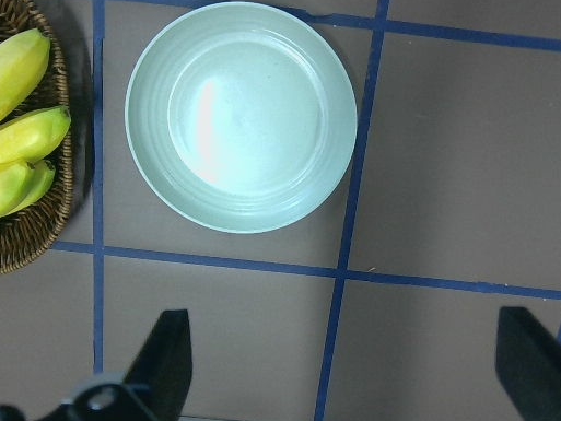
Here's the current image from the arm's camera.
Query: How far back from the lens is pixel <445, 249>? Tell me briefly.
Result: From the viewpoint of this photo, pixel <445, 249> is 49.3 centimeters away.
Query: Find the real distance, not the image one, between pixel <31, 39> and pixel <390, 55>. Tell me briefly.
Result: Measured point to point, pixel <31, 39> and pixel <390, 55> are 28.6 centimeters apart.
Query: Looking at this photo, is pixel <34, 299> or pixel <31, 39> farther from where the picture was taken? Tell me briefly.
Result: From the camera's viewpoint, the farther of pixel <34, 299> and pixel <31, 39> is pixel <34, 299>.
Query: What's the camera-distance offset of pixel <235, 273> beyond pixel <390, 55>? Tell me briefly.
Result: In this image, pixel <235, 273> is behind pixel <390, 55> by roughly 7.8 centimeters.
